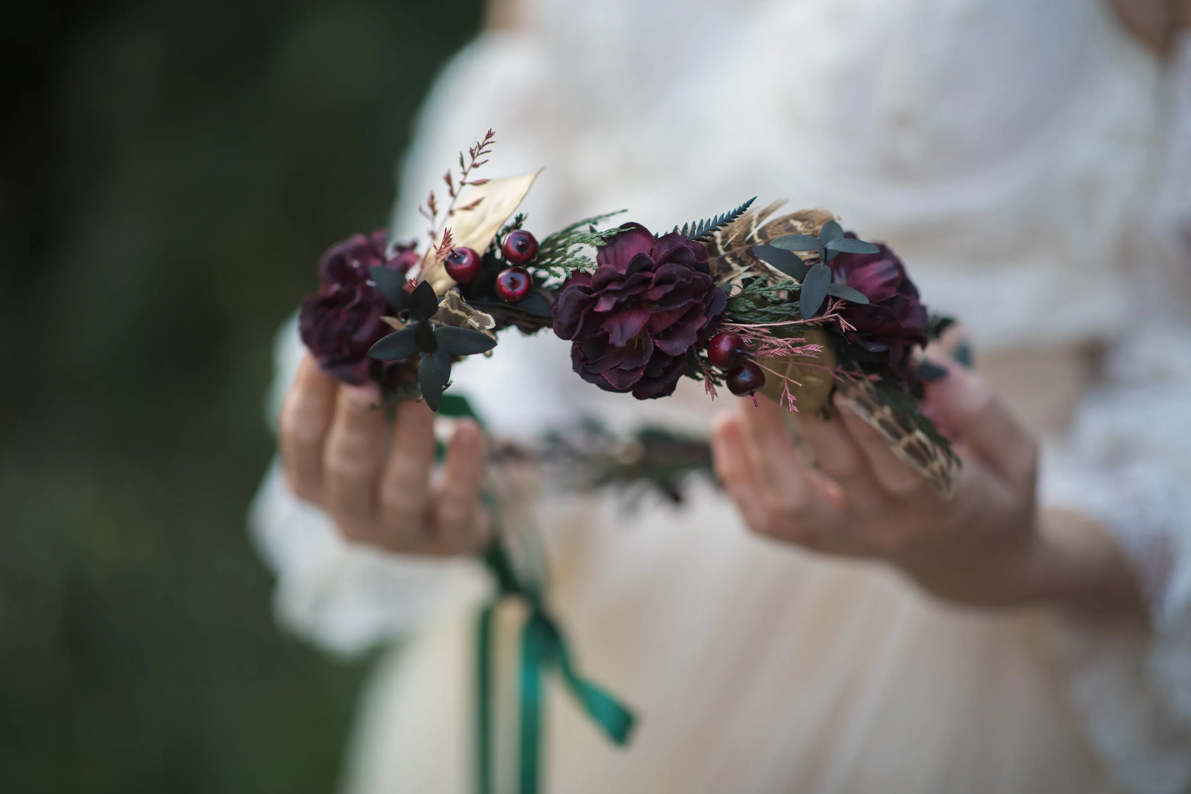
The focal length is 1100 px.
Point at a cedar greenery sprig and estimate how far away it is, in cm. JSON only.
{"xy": [573, 246], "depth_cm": 36.8}
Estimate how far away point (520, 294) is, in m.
0.355
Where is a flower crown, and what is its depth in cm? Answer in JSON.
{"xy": [638, 306], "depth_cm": 33.2}
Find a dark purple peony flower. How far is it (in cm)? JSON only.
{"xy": [638, 312], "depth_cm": 33.1}
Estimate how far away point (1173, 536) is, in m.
0.550
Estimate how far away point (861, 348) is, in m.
0.365
